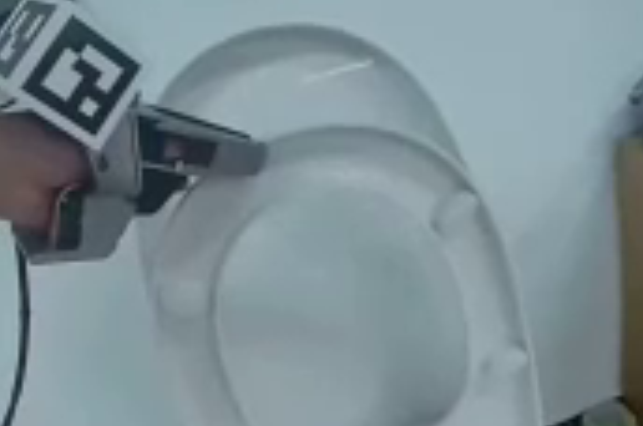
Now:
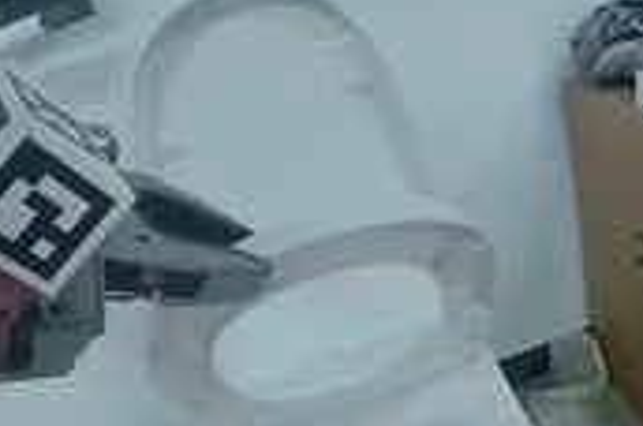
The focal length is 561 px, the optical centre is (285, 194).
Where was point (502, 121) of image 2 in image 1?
[550, 182]
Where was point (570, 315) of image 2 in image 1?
[603, 383]
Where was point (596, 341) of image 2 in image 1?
[632, 415]
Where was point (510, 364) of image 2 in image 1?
out of view
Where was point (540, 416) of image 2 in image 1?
out of view
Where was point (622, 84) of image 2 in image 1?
out of view
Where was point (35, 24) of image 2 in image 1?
hidden
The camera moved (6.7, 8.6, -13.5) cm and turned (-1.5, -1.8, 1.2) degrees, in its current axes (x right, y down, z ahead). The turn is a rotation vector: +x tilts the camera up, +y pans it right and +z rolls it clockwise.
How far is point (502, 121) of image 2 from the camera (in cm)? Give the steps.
In image 1: (550, 182)
Lens distortion: too large to triangulate
Depth ~ 103.2 cm
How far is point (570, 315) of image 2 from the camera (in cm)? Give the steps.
In image 1: (603, 383)
Lens distortion: too large to triangulate
Depth ~ 120.6 cm
